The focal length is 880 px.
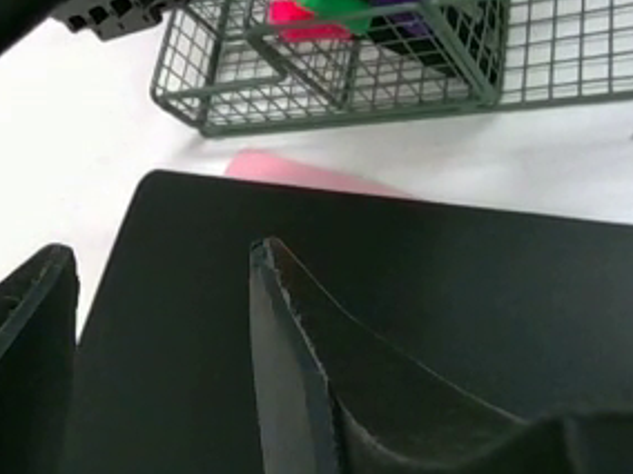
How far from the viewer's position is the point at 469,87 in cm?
41.3

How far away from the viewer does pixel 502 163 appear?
15.86 inches

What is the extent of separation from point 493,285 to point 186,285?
160 mm

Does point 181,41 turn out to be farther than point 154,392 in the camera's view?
Yes

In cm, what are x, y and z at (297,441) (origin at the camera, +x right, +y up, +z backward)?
(-0.2, -1.8, -8.1)

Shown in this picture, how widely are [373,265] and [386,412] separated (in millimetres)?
330

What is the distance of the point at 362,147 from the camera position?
1.449 feet

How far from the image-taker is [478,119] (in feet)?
1.368

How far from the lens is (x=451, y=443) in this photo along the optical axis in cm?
7.0

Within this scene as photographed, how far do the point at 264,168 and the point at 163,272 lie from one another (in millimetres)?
77

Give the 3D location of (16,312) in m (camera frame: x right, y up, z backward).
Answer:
(-0.037, -0.009, -0.105)

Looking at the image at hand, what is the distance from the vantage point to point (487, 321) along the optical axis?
0.376 m

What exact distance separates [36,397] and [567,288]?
0.956 feet

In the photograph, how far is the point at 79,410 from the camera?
0.460 meters

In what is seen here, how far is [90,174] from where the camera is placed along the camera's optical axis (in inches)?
20.94

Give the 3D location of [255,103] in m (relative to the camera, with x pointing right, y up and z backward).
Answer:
(-0.035, 0.074, -0.485)

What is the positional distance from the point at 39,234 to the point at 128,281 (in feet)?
0.298

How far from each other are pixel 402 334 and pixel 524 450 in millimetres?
358

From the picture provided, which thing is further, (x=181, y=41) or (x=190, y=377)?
(x=181, y=41)

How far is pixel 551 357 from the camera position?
35.9 cm
